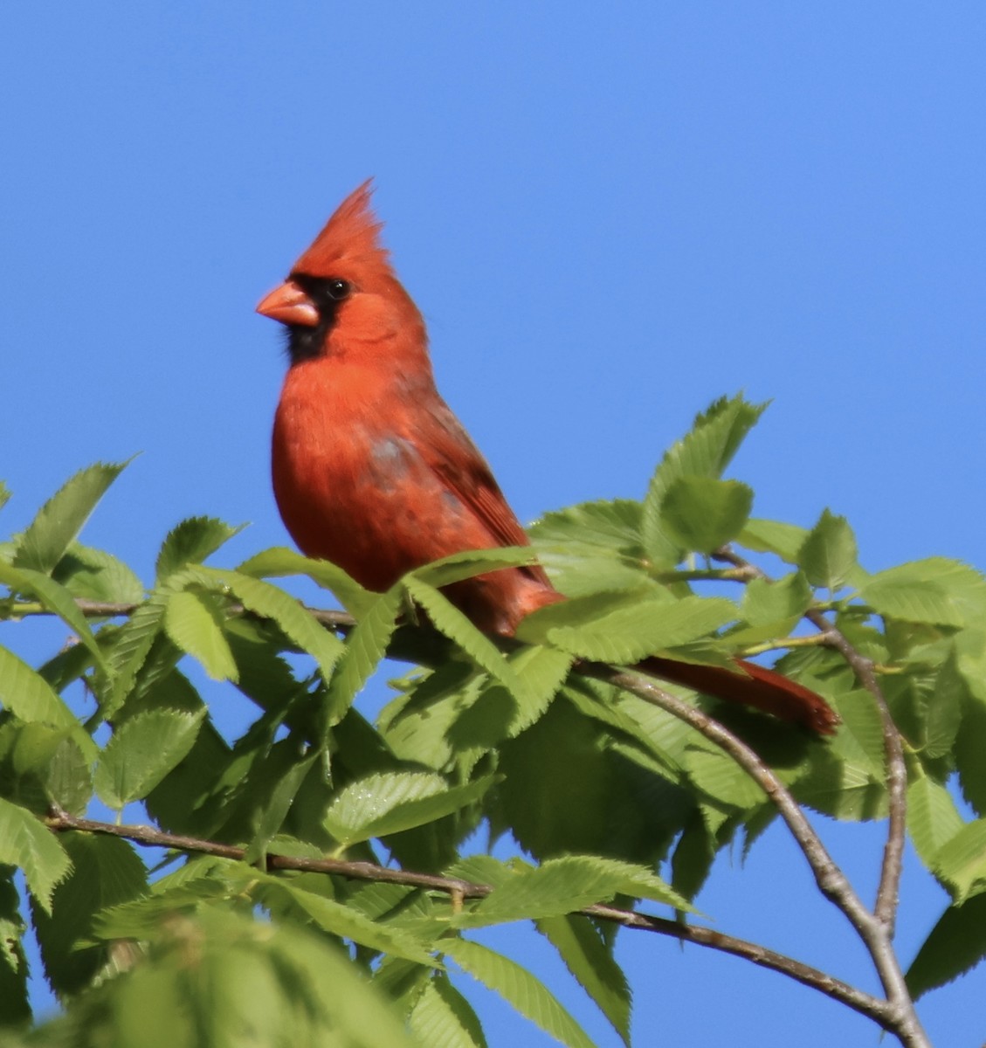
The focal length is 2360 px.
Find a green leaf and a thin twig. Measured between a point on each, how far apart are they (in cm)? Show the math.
Green leaf: pixel (566, 889), depth ≈ 64.5 cm
Thin twig: pixel (480, 892), depth ≈ 66.5 cm
Offset in the image plane ≈ 2.4 cm
Depth offset = 66.5 − 64.5 = 2.0 cm
Total distance = √(offset in the image plane² + depth offset²) = √(2.4² + 2.0²) = 3.1 cm
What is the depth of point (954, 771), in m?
0.80
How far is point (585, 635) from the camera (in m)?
0.71
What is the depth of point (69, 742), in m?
0.68
